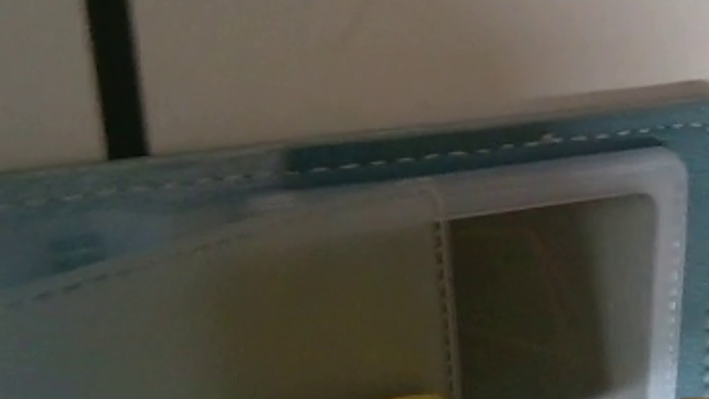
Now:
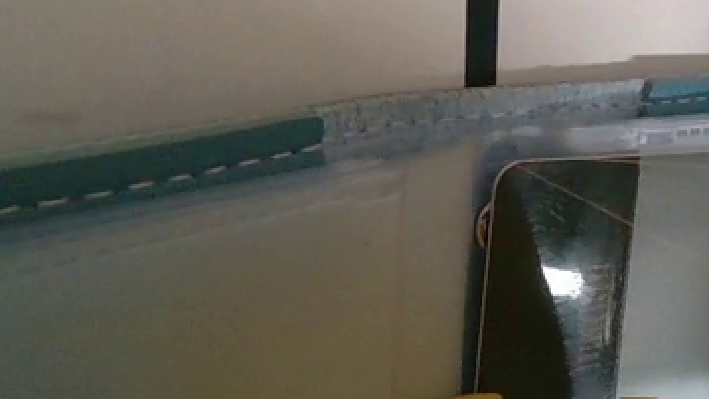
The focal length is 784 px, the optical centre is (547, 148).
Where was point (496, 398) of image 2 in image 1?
on the gripper
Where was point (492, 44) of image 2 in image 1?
[135, 101]
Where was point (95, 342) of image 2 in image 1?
out of view
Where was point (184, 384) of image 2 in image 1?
out of view
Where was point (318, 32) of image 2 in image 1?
out of view
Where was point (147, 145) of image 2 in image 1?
out of view
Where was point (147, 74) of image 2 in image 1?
out of view
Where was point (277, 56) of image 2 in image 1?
out of view
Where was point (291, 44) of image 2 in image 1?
out of view
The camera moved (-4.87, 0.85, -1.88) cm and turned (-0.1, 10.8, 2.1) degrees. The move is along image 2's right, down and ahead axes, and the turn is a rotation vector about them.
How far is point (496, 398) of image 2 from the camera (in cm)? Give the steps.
In image 1: it moves with the camera, so can't triangulate
Depth ≈ 8.9 cm
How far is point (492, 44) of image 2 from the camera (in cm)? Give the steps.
In image 1: (135, 101)
Lens distortion: small
Corrected for the turn = (135, 101) rotated by (0.1, -10.8, -2.1) degrees = (-79, 113)
Disparity in x = -79 − 492 = -571 px
Pixels from centre = -79 − 547 = -626 px
Depth = (focal length × move right − pixels from centre × move ahead) ÷ disparity = (784 × (-4.87) − (-626) × (-1.88)) ÷ (-571) = (-3818.08 − 1176.88) ÷ (-571) = -4994.96 ÷ (-571) = 8.7 cm
